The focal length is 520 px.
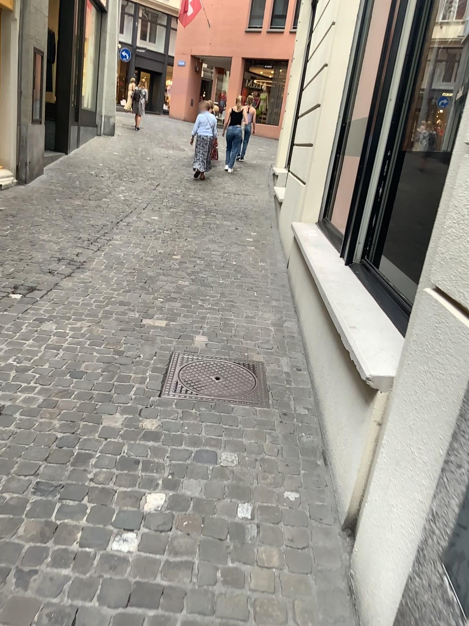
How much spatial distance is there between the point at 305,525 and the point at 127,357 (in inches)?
62.5

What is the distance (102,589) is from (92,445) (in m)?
0.76

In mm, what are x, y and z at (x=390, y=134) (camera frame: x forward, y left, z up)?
(3209, -971, 1059)

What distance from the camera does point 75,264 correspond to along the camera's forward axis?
4.75m

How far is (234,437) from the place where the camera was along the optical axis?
248 centimetres

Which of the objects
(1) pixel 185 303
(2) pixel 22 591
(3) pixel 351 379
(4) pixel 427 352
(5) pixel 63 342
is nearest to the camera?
(4) pixel 427 352

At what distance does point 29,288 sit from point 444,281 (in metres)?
3.42

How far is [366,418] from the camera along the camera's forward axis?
2.01 meters

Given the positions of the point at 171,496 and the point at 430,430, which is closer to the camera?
the point at 430,430

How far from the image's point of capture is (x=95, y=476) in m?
2.08

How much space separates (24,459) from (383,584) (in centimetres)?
145

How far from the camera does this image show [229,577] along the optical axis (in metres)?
1.71

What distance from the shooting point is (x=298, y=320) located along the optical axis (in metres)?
3.95

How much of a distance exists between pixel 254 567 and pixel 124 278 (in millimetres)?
3187

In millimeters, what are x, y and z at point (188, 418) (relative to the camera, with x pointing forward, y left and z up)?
(2602, 228, -560)

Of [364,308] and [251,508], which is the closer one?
[251,508]

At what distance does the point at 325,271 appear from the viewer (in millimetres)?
3186

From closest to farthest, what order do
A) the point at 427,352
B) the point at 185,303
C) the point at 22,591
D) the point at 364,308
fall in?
1. the point at 427,352
2. the point at 22,591
3. the point at 364,308
4. the point at 185,303

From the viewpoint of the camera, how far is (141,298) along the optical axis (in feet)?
13.6

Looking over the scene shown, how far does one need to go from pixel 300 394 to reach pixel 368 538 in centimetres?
133

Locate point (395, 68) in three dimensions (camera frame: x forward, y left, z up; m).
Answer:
(3.13, -0.98, 1.43)

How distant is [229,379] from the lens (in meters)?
3.06

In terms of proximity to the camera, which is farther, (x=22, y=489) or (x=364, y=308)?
(x=364, y=308)
